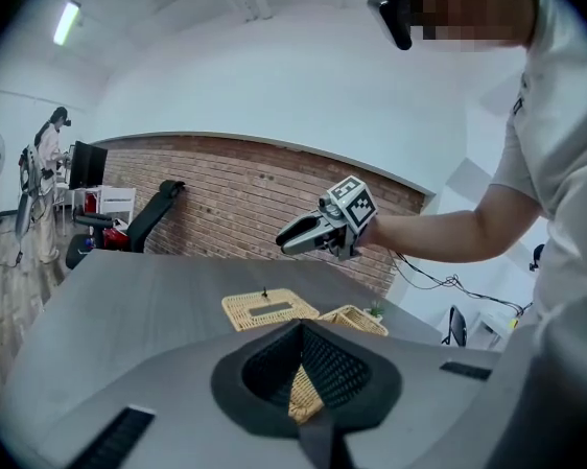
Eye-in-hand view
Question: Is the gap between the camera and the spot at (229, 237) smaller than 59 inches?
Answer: Yep

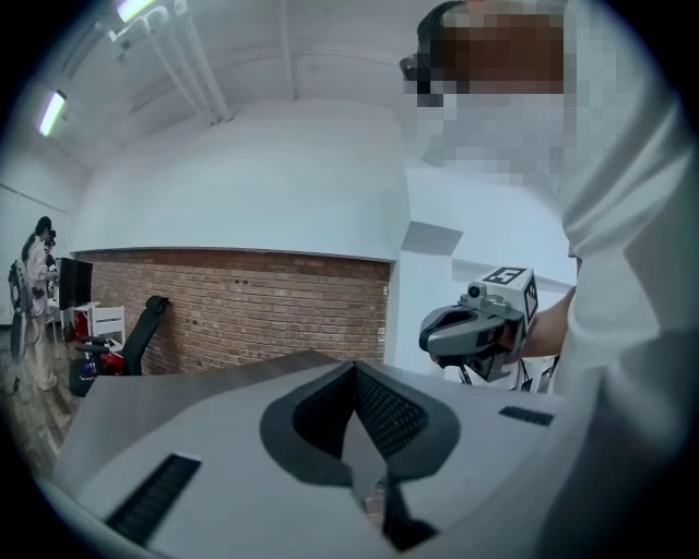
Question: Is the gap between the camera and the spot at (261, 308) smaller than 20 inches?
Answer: Nope

